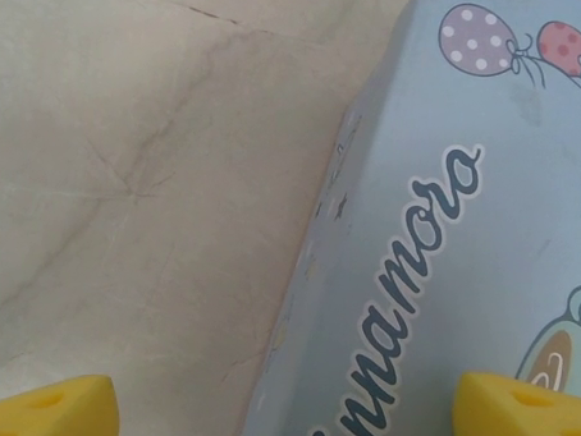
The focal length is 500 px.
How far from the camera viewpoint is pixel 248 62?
0.17m

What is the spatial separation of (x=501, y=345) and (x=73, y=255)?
0.13 m

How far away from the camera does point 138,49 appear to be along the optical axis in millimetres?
171

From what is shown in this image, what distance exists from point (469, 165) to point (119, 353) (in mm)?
118

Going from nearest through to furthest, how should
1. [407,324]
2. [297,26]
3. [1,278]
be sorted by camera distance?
[407,324] < [1,278] < [297,26]

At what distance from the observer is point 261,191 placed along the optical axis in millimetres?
170

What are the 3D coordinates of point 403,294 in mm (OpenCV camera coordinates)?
(21, 14, 94)

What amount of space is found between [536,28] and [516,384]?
0.241 feet

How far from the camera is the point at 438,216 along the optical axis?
3.83 inches

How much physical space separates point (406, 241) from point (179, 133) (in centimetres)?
10.0

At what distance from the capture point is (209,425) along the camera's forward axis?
0.16 m

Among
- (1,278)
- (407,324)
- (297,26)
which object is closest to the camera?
(407,324)

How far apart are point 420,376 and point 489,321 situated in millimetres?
17

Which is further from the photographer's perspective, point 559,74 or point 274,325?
point 274,325

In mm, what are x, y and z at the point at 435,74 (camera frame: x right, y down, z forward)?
(29, -29, 101)

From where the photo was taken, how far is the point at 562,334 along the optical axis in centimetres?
9.8

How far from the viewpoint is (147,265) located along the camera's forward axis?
0.531 feet

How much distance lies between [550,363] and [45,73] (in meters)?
0.17

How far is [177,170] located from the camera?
0.548 feet

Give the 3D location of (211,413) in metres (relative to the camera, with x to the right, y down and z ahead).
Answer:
(-0.025, 0.062, 0.158)

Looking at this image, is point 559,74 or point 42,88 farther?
point 42,88

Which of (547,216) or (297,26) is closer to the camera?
(547,216)

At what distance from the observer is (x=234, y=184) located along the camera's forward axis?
16.9cm
